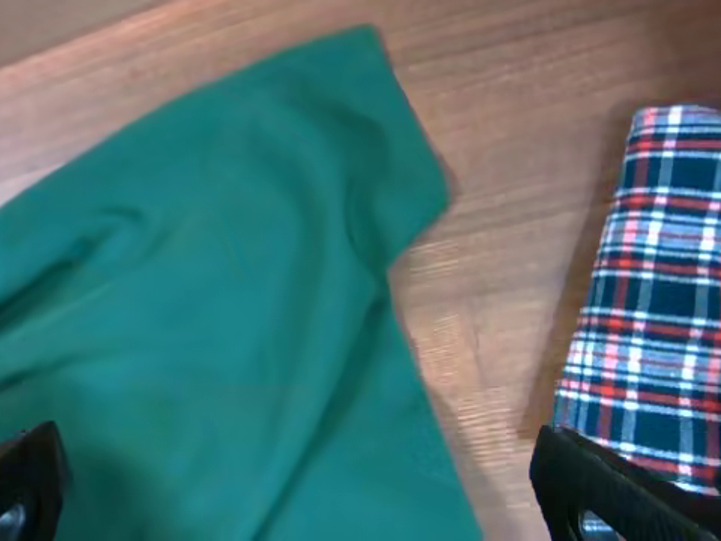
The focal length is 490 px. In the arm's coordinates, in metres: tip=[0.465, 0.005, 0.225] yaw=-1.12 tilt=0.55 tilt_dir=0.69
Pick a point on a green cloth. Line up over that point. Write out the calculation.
Green cloth: pixel (155, 310)
Spot straight below the gripper: (361, 360)
Error right in the image ≈ -0.143 m
Error up in the image ≈ 0.033 m
Image right, in the arm's axes = (cos(yaw), sin(yaw)) = (cos(-1.12), sin(-1.12)) = (0.436, -0.900)
Image up, in the arm's axes = (-sin(yaw), cos(yaw)) = (0.900, 0.436)
Move = error right × image right + error up × image up = -0.143 × (0.436, -0.900) + 0.033 × (0.900, 0.436) = (-0.033, 0.143) m
Target = tip + move = (0.465, 0.005) + (-0.033, 0.143) = (0.432, 0.148) m
Length of the move = √((-0.033)² + 0.143²) = 0.147 m
Lined up before the move (within 0.02 m)? 0.147 ≥ 0.02, so no
